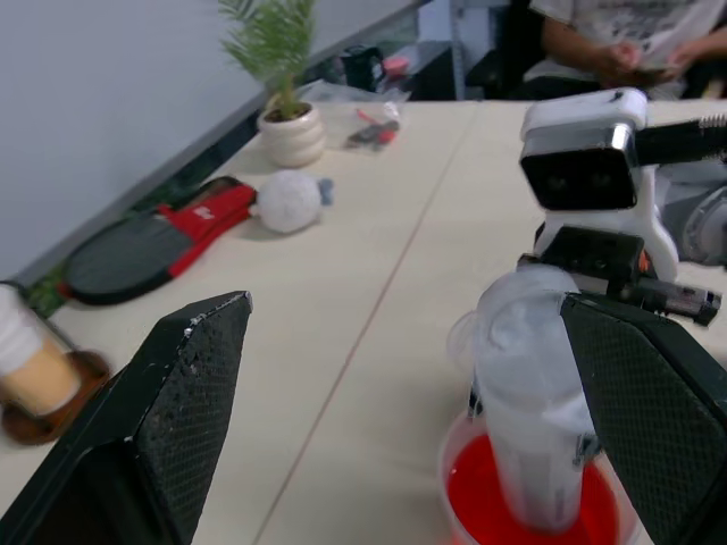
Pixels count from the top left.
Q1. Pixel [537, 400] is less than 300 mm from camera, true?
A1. Yep

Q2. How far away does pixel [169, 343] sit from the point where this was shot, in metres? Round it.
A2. 0.07

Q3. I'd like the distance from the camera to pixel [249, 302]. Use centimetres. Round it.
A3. 10

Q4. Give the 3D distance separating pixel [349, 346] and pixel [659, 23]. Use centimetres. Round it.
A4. 112

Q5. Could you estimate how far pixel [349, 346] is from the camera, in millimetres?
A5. 420

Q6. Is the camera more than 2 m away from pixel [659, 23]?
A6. Nope

